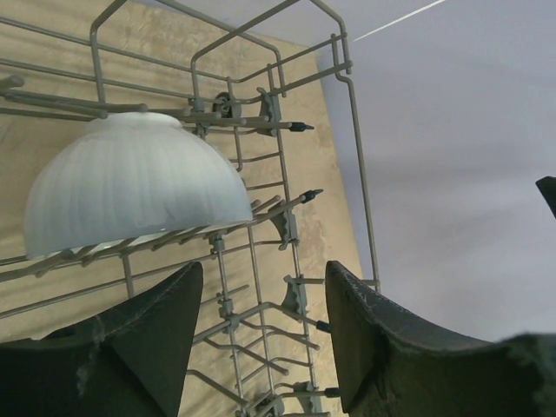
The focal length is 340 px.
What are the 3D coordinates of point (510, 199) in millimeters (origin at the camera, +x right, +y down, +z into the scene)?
(351, -19, 515)

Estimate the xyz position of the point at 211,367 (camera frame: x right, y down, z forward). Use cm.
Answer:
(-7.1, 15.5, 33.5)

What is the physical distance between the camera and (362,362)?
3.23 inches

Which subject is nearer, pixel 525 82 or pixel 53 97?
pixel 53 97

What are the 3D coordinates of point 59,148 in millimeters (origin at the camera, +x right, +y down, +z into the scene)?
(-164, -46, 246)

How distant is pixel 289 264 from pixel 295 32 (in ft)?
1.102

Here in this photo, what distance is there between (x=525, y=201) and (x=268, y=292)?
1.349 ft

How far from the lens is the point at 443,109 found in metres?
0.540

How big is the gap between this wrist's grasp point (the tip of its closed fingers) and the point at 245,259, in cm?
25.0

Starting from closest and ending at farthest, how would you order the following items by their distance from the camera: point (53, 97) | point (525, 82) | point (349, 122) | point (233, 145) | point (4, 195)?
1. point (4, 195)
2. point (53, 97)
3. point (233, 145)
4. point (525, 82)
5. point (349, 122)

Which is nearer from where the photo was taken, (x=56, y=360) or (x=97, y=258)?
(x=56, y=360)

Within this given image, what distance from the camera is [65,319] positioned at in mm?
238

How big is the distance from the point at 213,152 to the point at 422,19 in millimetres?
512

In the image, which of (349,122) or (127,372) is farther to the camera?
(349,122)

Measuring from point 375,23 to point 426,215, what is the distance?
0.334 meters

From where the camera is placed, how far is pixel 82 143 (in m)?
0.155

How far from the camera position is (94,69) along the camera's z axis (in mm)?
263

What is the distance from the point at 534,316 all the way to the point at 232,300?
50.1cm

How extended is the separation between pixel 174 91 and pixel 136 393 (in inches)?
12.41

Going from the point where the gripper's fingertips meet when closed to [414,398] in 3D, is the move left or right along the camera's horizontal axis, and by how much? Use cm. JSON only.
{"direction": "right", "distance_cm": 3.1}

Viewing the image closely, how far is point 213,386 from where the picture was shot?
1.040 feet

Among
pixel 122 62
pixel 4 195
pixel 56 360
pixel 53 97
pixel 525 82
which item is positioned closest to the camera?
pixel 56 360

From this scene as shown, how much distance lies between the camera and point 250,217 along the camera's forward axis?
192 millimetres

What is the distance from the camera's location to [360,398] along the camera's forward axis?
85 mm

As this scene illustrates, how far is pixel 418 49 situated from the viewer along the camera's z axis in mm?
543

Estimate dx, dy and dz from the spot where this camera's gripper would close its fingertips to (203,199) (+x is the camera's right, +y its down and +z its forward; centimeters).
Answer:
(-2.9, -3.1, 1.2)

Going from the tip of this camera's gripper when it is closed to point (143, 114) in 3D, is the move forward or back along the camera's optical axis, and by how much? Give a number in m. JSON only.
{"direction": "forward", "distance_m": 0.025}
